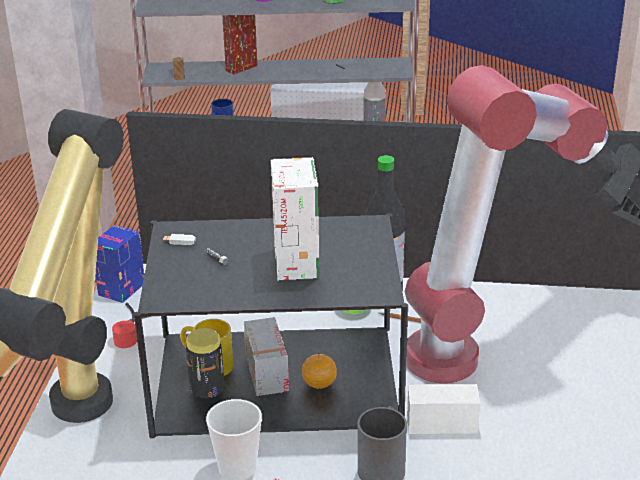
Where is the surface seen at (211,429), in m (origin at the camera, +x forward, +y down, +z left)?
(1.728, 0.293, 0.168)

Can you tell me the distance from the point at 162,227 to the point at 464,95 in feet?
1.90

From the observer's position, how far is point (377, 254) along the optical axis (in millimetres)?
1877

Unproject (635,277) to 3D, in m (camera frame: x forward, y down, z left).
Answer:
(2.503, 0.084, -0.708)

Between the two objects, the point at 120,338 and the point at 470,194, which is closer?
the point at 470,194

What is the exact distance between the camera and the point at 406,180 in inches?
96.14

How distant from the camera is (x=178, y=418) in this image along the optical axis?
1903 mm

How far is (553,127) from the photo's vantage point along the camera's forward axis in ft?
6.21

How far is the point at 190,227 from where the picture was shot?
196.0 centimetres

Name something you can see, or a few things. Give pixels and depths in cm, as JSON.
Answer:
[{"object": "jar", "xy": [205, 363], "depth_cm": 189.9}, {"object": "mug", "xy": [378, 451], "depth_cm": 172.3}]

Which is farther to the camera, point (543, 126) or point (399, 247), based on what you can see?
point (399, 247)

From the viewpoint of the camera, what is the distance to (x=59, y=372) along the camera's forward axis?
1.89m

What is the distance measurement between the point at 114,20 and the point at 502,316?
2.86m

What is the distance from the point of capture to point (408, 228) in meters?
2.51

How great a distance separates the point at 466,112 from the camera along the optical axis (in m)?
1.77

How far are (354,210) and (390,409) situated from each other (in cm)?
80.2

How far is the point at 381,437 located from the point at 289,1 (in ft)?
6.00

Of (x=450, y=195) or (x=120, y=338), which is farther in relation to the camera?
(x=120, y=338)
